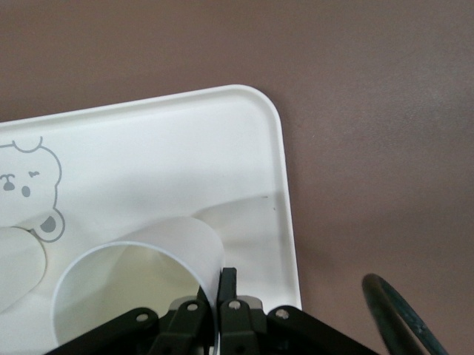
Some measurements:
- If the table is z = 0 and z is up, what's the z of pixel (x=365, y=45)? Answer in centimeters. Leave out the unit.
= 0.0
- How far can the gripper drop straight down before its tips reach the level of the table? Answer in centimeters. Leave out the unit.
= 6.2
